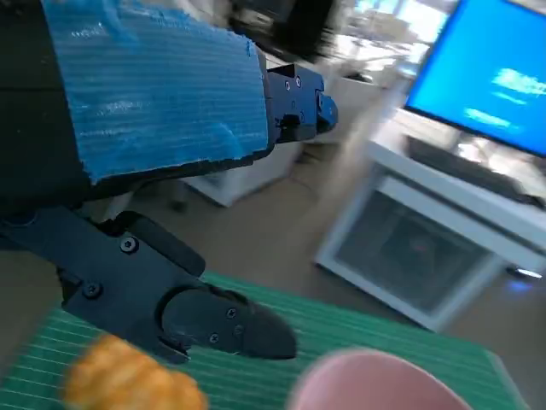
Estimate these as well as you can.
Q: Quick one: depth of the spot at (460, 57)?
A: 845 mm
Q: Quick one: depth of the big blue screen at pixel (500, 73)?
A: 855 mm
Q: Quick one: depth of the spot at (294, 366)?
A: 371 mm
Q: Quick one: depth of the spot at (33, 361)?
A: 285 mm
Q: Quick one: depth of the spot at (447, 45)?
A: 833 mm
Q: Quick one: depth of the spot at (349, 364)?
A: 298 mm
